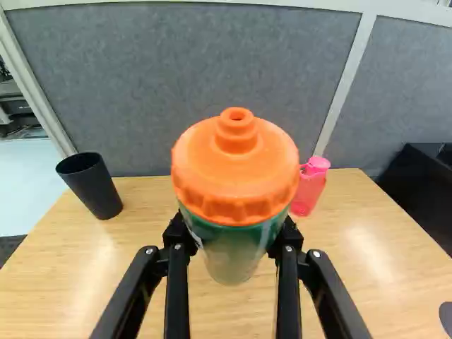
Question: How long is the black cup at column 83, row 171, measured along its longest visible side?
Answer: around 17.2 cm

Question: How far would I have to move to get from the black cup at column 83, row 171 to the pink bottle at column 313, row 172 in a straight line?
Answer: around 49.4 cm

